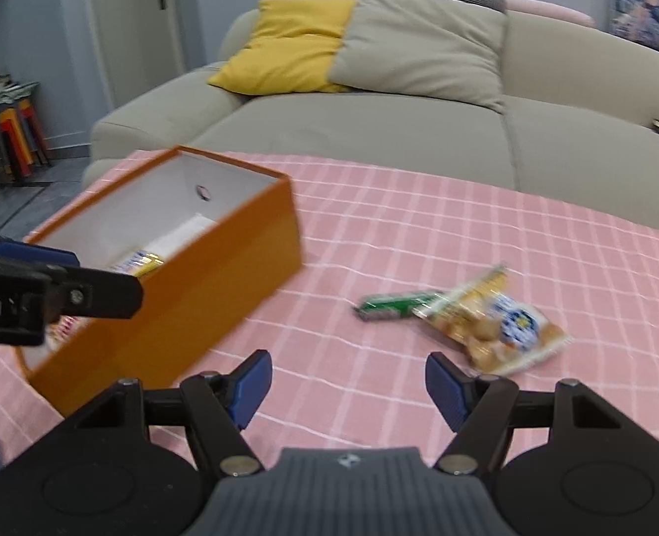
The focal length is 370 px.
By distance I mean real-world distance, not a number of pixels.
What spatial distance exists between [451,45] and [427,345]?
0.847 m

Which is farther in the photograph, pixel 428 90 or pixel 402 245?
pixel 428 90

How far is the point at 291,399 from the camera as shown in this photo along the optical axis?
11.81 inches

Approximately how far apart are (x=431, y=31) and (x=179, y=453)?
40.94 inches

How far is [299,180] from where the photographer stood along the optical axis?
22.67 inches

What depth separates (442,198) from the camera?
1.660ft

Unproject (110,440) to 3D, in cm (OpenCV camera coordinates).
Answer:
(-4.3, 3.3, 5.8)

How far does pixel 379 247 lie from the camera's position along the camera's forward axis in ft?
1.439

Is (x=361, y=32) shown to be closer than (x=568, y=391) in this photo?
No

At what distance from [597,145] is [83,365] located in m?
0.961

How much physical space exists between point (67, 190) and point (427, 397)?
2.172 m

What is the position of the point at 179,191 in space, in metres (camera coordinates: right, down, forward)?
(-0.211, -0.106, 0.484)

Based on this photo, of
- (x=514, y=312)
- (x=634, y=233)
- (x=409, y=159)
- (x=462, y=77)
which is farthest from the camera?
(x=462, y=77)

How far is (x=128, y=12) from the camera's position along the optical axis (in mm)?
1849

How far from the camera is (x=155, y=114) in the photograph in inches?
32.81

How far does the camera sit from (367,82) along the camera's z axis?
859 millimetres

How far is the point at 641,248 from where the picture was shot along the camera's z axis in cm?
39.4
